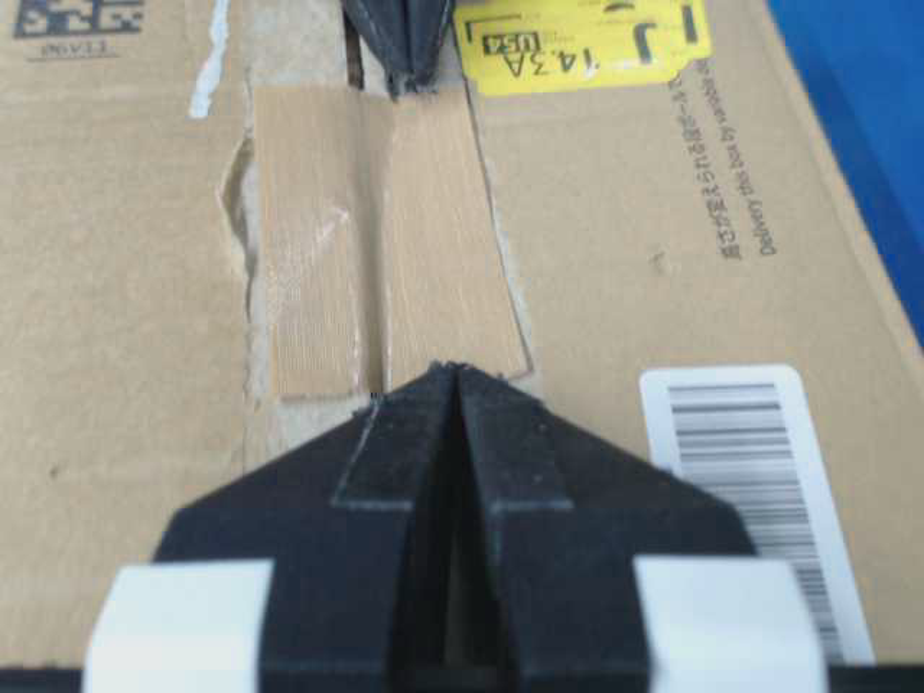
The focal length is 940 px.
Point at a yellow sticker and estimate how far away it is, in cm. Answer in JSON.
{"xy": [521, 46], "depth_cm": 21.7}
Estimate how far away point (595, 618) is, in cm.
8.0
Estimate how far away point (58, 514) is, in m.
0.16
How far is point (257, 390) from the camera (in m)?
0.17
